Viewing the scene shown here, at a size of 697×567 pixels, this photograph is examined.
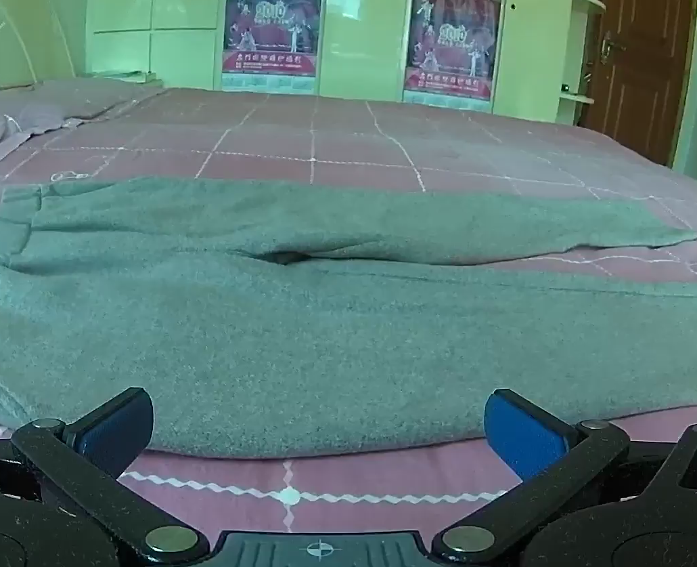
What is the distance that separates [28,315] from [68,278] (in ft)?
0.18

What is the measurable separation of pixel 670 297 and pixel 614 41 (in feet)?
8.80

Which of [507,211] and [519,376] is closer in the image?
[519,376]

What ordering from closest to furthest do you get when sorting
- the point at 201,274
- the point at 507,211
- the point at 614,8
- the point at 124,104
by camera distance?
the point at 201,274
the point at 507,211
the point at 124,104
the point at 614,8

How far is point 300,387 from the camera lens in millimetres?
302

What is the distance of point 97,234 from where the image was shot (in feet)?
1.44

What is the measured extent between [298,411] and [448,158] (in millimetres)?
692

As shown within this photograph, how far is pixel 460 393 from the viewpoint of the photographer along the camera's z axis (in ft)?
1.00

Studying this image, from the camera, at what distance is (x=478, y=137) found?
1.10m

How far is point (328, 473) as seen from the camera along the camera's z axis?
0.25 meters

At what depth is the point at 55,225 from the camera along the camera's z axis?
17.74 inches

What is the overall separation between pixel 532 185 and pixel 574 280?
362mm

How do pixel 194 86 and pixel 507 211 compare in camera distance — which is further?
pixel 194 86

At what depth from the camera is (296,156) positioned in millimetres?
765

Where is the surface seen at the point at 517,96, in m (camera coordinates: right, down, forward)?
(0.767, -0.835, 2.096)

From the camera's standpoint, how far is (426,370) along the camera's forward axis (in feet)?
1.06

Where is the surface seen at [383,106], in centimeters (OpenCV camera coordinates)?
(10.3, -50.3, 138.5)

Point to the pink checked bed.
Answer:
[389, 135]

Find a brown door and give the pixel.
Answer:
[639, 26]
